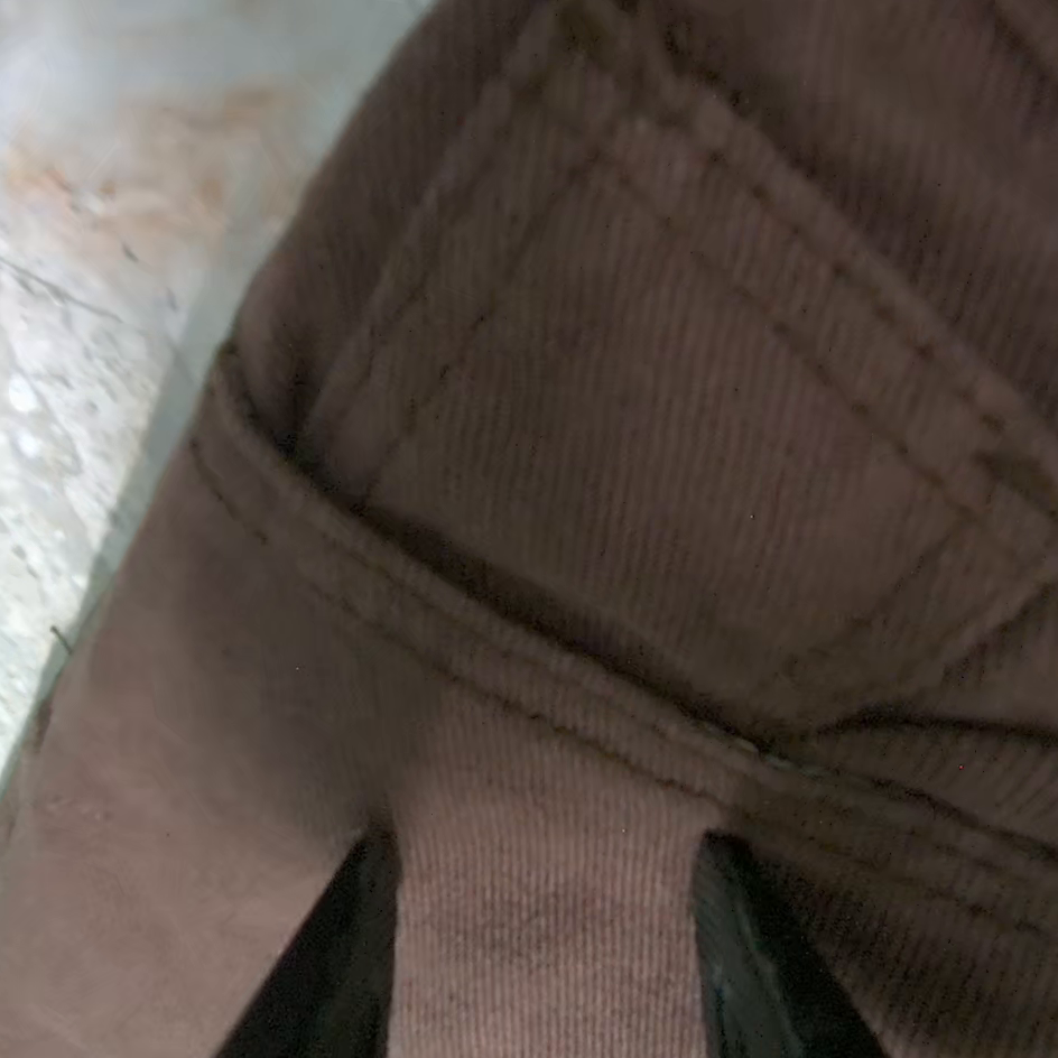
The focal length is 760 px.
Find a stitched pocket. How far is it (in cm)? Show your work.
Position in the image: (657, 413)
Edge pixels: (515, 617), (857, 235)
Apparent size = sqrt((857 - 515)^2 + (617 - 235)^2) = 513 px
True size ≈ 5.5 cm
Distance = focal length * true size / apparent size = 760 * 5.5 / 513 = 8.1 cm
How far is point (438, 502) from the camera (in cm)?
9.3
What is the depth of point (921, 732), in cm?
8.3
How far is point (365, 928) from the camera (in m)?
0.078
